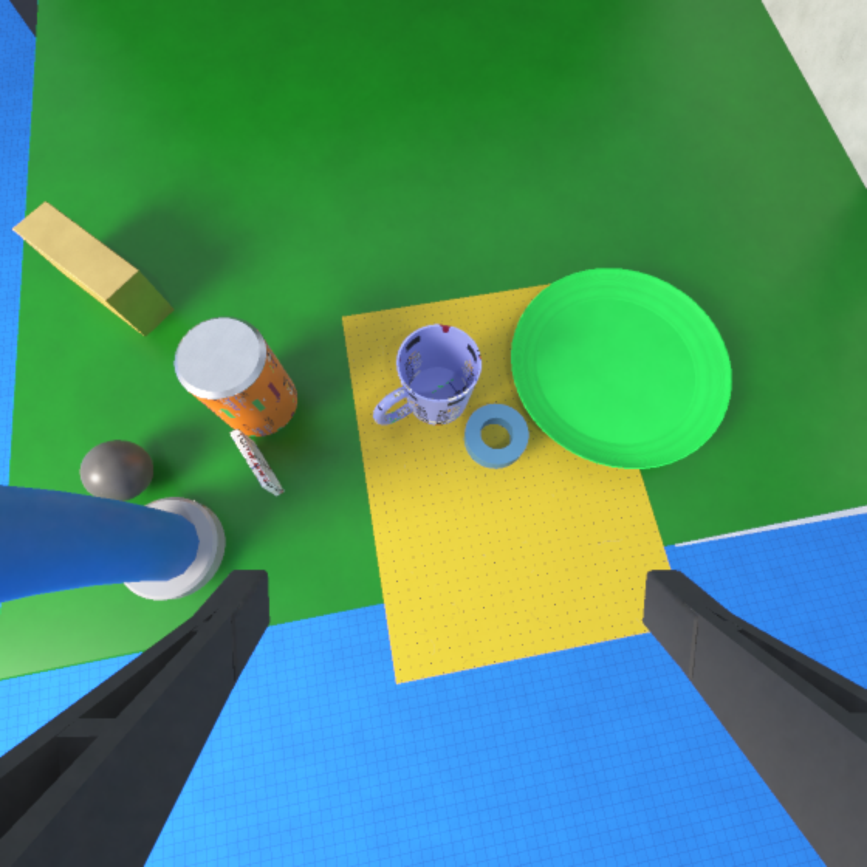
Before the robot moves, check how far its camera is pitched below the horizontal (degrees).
73
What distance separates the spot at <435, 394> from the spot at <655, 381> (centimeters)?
23
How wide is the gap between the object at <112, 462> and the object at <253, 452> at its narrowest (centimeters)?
8
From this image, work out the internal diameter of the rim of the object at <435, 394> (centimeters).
7
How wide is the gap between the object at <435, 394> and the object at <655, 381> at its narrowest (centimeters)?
4
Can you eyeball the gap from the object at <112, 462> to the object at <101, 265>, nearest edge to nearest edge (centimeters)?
12
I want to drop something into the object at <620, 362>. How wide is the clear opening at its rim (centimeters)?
22
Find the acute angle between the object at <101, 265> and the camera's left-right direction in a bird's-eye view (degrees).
37
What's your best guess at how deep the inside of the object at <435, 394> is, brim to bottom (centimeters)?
7
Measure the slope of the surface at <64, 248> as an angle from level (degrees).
0
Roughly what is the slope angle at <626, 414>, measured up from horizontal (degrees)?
0
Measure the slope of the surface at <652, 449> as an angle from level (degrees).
22
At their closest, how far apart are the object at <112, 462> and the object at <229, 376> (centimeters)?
7
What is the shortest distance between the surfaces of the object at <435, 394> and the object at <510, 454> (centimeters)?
1
